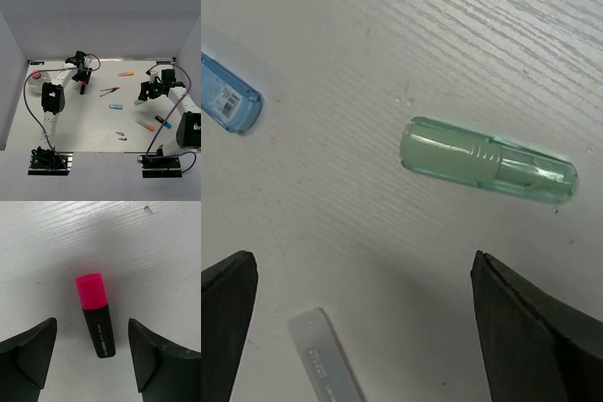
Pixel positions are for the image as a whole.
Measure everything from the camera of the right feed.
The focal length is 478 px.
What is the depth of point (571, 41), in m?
0.218
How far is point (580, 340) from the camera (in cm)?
8.1
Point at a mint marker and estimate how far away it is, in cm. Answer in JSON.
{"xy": [487, 159], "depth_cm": 22.7}
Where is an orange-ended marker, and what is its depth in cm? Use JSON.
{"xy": [344, 397], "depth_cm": 27.4}
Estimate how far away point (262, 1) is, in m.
0.257
